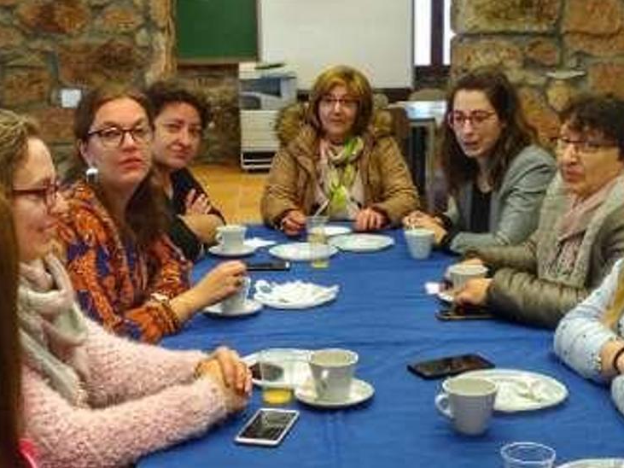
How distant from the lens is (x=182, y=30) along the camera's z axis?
956 centimetres

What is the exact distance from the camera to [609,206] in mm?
2349

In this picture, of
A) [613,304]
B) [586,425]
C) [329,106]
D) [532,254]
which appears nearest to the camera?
[586,425]

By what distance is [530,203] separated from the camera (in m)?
3.26

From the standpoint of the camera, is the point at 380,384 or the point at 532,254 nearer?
the point at 380,384

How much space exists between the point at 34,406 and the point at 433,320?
1057mm

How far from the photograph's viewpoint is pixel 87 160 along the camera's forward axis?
258 cm

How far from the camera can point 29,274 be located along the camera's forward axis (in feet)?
6.06

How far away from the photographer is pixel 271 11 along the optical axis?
9546mm

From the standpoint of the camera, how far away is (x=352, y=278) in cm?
289

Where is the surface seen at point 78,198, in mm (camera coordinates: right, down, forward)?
(-544, -83, 2387)

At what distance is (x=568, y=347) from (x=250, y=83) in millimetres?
7662

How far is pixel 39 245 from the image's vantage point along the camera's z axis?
186 cm

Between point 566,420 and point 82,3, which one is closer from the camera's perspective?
point 566,420

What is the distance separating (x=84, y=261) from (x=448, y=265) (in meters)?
1.21

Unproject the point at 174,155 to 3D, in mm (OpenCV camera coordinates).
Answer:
(-471, -269, 3494)

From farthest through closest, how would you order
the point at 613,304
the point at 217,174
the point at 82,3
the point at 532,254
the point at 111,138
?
the point at 217,174
the point at 82,3
the point at 532,254
the point at 111,138
the point at 613,304

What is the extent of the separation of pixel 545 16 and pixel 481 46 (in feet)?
1.05

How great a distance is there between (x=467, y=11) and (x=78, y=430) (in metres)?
3.33

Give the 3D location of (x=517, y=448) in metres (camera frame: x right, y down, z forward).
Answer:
(0.31, 0.32, 1.50)

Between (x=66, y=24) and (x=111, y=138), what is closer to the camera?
(x=111, y=138)

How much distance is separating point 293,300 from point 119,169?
0.55 m

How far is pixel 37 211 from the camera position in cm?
182
